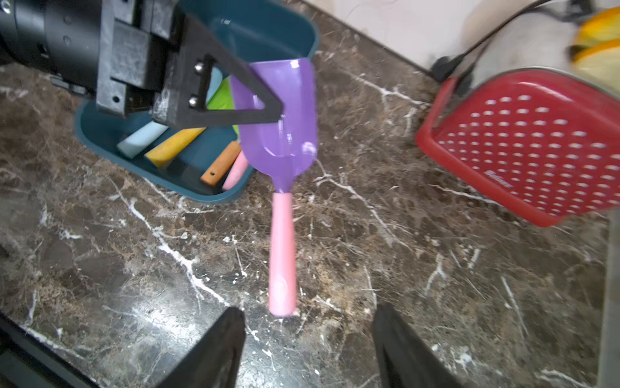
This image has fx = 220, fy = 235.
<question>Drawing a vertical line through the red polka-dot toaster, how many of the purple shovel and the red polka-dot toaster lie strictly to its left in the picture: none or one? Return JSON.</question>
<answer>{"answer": "one"}</answer>
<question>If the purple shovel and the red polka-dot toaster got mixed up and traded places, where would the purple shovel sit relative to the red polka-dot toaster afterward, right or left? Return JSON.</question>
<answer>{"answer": "right"}</answer>
